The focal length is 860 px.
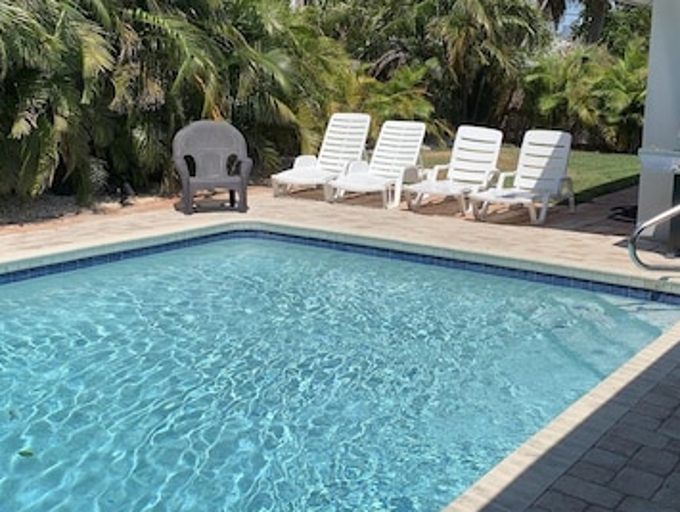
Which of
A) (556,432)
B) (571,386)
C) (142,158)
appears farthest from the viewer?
(142,158)

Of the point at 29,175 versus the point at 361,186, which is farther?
the point at 361,186

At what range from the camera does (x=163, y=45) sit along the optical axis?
1202 cm

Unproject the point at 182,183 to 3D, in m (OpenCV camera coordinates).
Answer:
(-2.05, -0.96, 11.38)

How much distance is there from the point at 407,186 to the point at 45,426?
7440mm

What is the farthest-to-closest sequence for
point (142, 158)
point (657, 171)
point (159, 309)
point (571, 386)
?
point (142, 158) > point (657, 171) > point (159, 309) > point (571, 386)

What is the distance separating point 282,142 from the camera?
14927mm

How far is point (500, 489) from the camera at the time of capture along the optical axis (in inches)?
154

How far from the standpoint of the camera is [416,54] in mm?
20061

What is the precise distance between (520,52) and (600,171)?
16.0 ft

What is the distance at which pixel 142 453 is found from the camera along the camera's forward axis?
5.09 metres

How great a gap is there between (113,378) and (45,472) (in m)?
1.41

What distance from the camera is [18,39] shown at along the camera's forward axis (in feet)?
30.2

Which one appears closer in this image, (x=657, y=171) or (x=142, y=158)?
(x=657, y=171)

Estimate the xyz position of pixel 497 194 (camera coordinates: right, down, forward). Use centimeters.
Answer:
(207, -81, 1119)

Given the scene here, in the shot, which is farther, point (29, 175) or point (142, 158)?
point (142, 158)

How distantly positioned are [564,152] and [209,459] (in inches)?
310

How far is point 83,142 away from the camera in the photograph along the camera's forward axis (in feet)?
36.7

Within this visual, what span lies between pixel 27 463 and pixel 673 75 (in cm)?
814

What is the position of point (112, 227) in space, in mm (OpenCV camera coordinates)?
(-2747, -359, 10557)

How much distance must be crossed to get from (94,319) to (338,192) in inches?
228

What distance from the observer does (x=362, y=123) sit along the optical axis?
1342cm

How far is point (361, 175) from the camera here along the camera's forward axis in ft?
42.1
